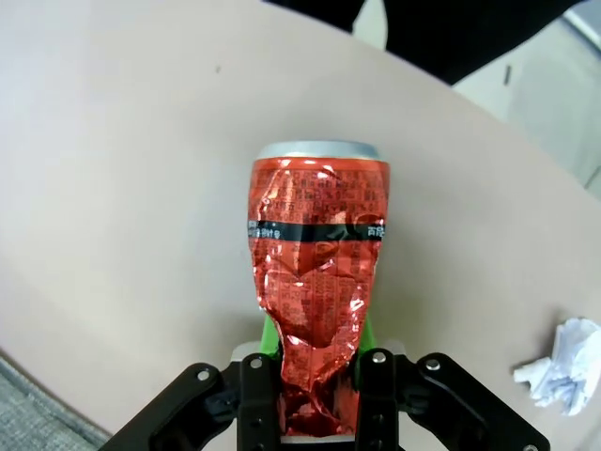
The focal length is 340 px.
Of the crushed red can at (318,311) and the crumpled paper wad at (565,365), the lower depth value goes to the crushed red can.
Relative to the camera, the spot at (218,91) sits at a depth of 0.156 m.
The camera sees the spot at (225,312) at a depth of 0.162 m.
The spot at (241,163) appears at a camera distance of 0.158 m.
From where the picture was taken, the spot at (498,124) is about 0.150 m away.
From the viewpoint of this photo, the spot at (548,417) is 0.157 m away.
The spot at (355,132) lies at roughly 0.154 m from the camera.
